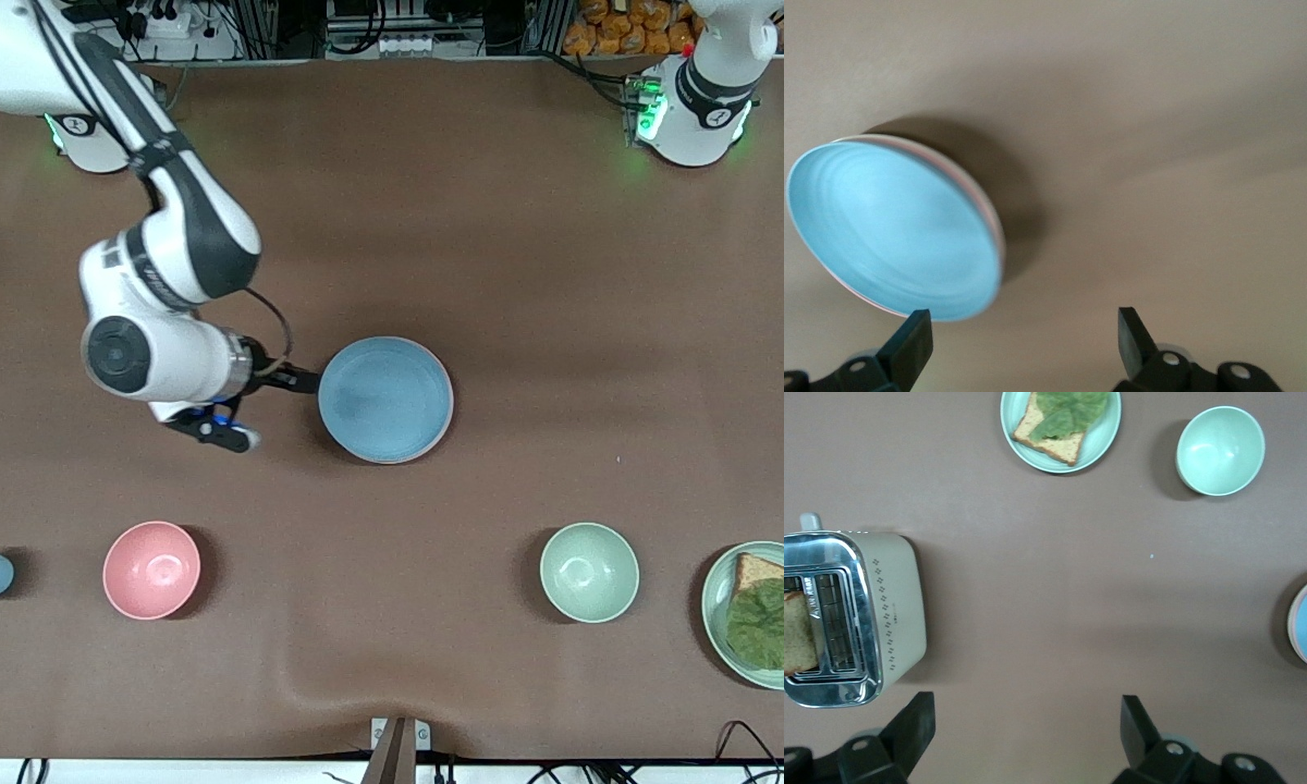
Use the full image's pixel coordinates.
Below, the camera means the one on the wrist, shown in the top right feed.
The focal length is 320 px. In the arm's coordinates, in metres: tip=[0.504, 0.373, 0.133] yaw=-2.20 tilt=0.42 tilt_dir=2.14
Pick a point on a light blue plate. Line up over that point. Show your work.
Light blue plate: at (890, 234)
Where the gripper would land: (1056, 191)
Gap right in the image ≈ -0.159 m
Gap up in the image ≈ -0.044 m
Image right, in the arm's axes = (cos(yaw), sin(yaw)) = (cos(-2.20), sin(-2.20)) = (-0.589, -0.808)
Image up, in the arm's axes = (-sin(yaw), cos(yaw)) = (0.808, -0.589)
Move = gap right · image right + gap up · image up = -0.159 · (-0.589, -0.808) + (-0.044) · (0.808, -0.589) = (0.058, 0.154) m
New position = tip + move = (0.504, 0.373) + (0.058, 0.154) = (0.562, 0.527) m
Distance to move = √(0.058² + 0.154²) = 0.165 m
Lined up already (within 0.02 m)? 0.165 ≥ 0.02, so no
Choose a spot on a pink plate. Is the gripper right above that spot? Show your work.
Pink plate: at (978, 194)
Where the gripper would land: (1056, 191)
Gap right in the image ≈ -0.061 m
Gap up in the image ≈ 0.009 m
Image right, in the arm's axes = (cos(yaw), sin(yaw)) = (cos(-2.20), sin(-2.20)) = (-0.589, -0.808)
Image up, in the arm's axes = (-sin(yaw), cos(yaw)) = (0.808, -0.589)
Move = gap right · image right + gap up · image up = -0.061 · (-0.589, -0.808) + 0.009 · (0.808, -0.589) = (0.043, 0.044) m
New position = tip + move = (0.504, 0.373) + (0.043, 0.044) = (0.547, 0.417) m
Distance to move = √(0.043² + 0.044²) = 0.062 m
Lined up (within 0.02 m)? 0.062 ≥ 0.02, so no
